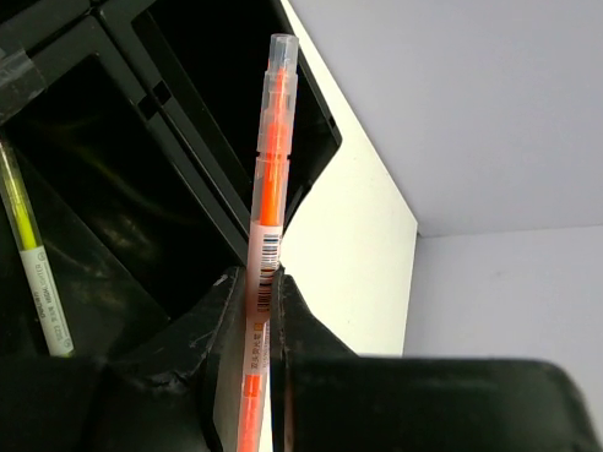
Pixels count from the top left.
- I want to know how far the yellow pen at (30,244) is from the camera.
- 0.196 metres.
- I want to know how far the thin pink-orange pen at (267,213) is from the camera.
- 0.139 metres.
- I want to know how far the spot at pixel (549,92) is from the camera.
- 0.455 metres.
- I want to know how far the spot at pixel (458,199) is from the camera.
- 0.627 metres.
- I want to know how far the spot at pixel (462,281) is from the camera.
- 0.658 metres.
- I want to know how far the spot at pixel (330,58) is from the camera.
- 0.473 metres.
